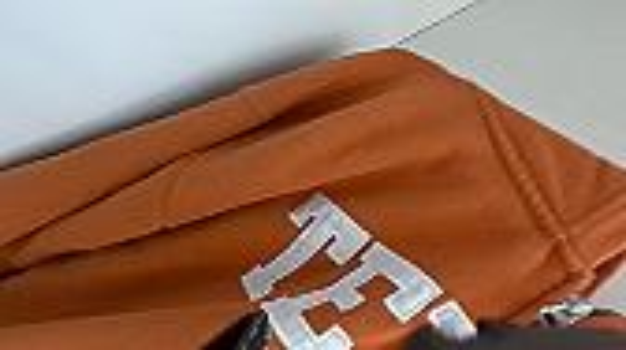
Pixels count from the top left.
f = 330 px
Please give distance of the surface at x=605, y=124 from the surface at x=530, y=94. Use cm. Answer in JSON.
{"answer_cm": 5.9}

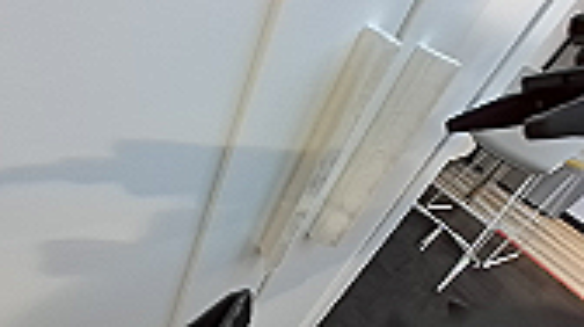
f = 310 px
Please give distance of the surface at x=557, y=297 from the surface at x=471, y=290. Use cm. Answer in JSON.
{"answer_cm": 72.6}

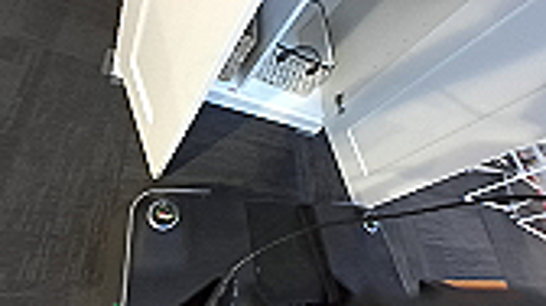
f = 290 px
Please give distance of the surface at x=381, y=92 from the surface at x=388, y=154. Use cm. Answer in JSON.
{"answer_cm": 21.7}

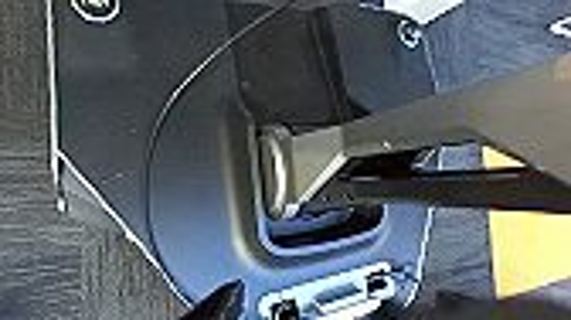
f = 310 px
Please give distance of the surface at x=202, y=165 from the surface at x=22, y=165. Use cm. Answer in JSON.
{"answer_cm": 41.8}

